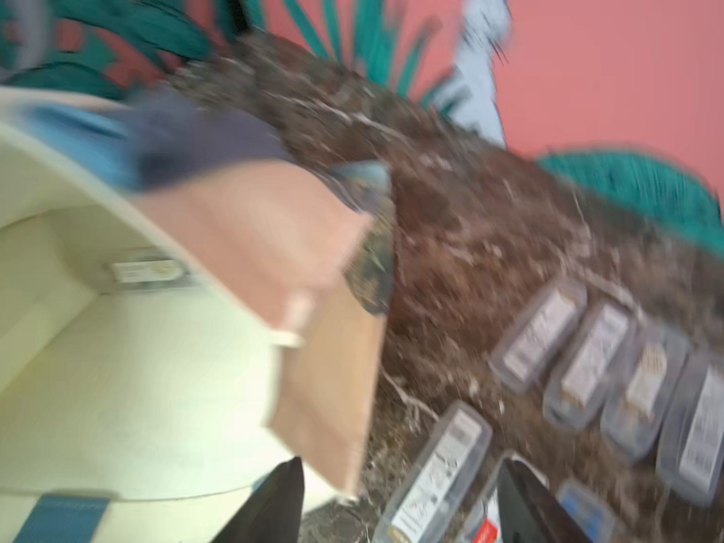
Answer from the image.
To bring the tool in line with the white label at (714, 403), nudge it right.
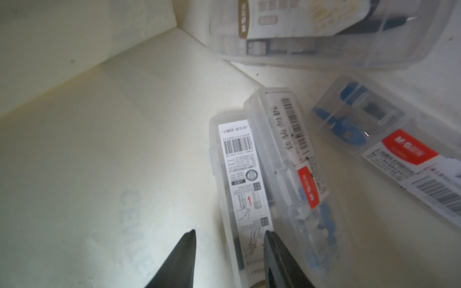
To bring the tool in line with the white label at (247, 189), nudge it right.
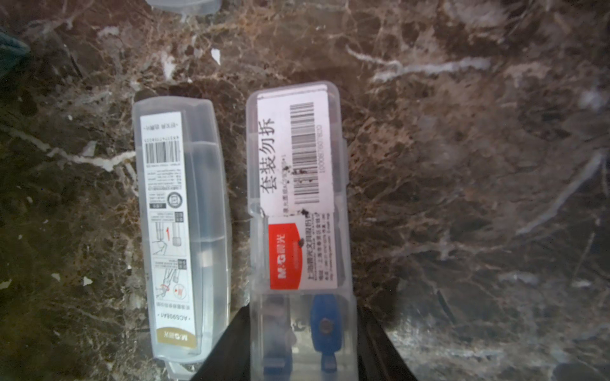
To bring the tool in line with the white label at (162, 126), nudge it left.
